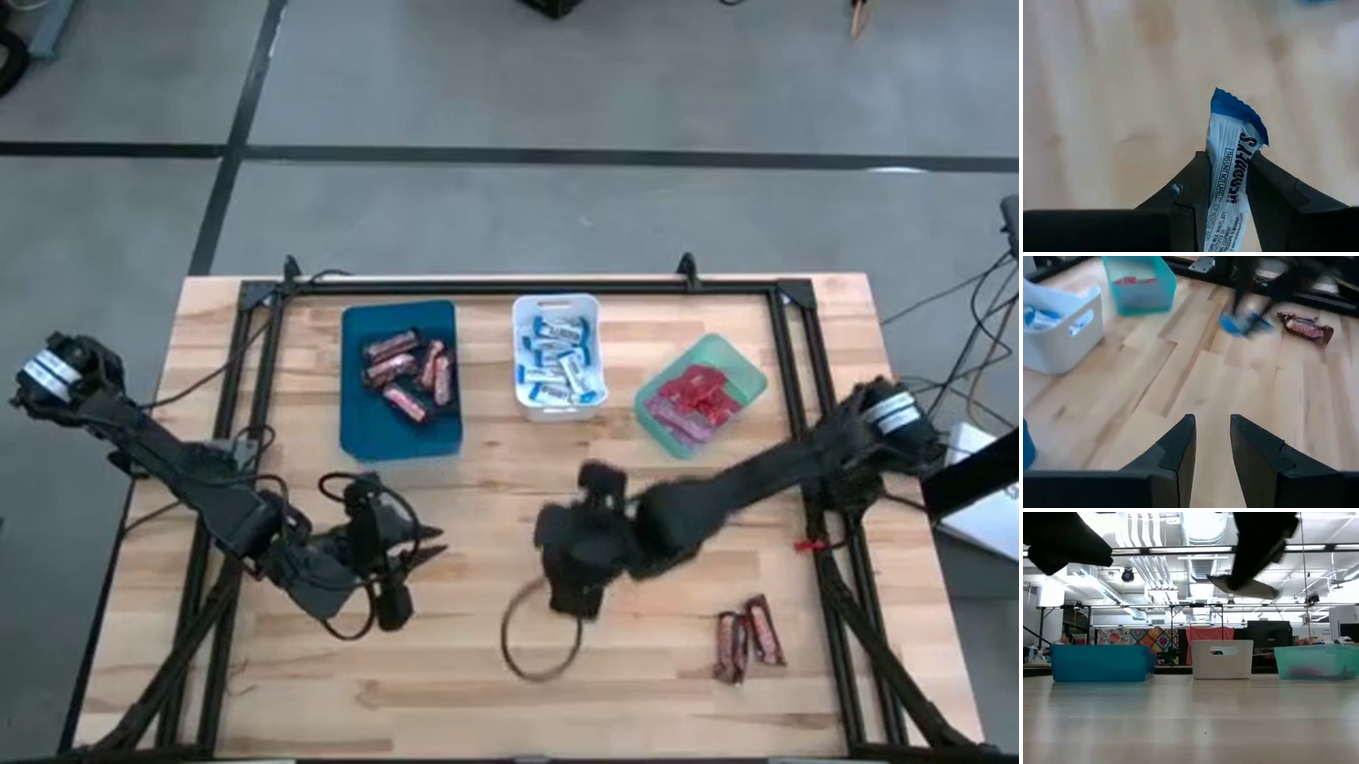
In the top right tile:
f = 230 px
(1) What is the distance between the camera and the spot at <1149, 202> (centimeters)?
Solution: 6.2 cm
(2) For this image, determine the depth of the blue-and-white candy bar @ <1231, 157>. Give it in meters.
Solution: 0.097 m
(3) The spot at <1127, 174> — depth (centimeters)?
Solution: 22.0 cm
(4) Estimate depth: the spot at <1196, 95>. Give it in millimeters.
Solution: 232 mm
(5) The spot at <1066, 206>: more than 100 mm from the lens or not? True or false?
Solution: True
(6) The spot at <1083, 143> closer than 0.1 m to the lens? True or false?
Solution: False
